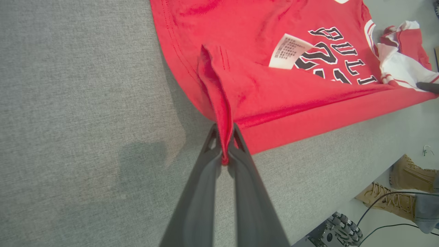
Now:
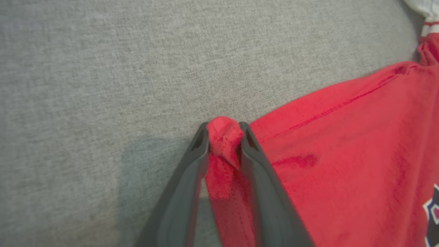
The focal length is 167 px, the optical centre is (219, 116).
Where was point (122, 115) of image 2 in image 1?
[121, 50]
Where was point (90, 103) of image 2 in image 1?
[105, 43]
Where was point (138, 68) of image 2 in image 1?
[130, 28]
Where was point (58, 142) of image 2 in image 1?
[88, 59]
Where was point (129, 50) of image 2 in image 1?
[125, 19]
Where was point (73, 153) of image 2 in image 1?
[95, 65]
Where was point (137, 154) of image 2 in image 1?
[128, 70]
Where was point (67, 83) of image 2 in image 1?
[93, 32]
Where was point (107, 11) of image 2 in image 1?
out of view
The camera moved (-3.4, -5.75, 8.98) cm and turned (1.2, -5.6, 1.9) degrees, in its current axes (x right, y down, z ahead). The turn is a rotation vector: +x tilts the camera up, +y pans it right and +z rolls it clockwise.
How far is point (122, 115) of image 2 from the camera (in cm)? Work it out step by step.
Match in image 1: (121, 50)
Lens distortion: small
With the camera's turn undone = (121, 50) rotated by (-1.2, 5.6, -1.9) degrees = (141, 60)
Disparity in y = 60 - 115 = -55 px
Pixels from centre = 60 - 116 = -56 px
Depth = (focal length × move down - pixels from centre × move ahead) / disparity = (167 × (-5.75) - (-56) × 8.98) / (-55) = (-960.25 - (-502.88)) / (-55) = -457.37 / (-55) = 8.3 cm
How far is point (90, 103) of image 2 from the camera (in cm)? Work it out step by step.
Match in image 1: (105, 43)
Lens distortion: small
With the camera's turn undone = (105, 43) rotated by (-1.2, 5.6, -1.9) degrees = (126, 55)
Disparity in y = 55 - 103 = -48 px
Pixels from centre = 55 - 116 = -61 px
Depth = (focal length × move down - pixels from centre × move ahead) / disparity = (167 × (-5.75) - (-61) × 8.98) / (-48) = (-960.25 - (-547.78)) / (-48) = -412.47 / (-48) = 8.6 cm
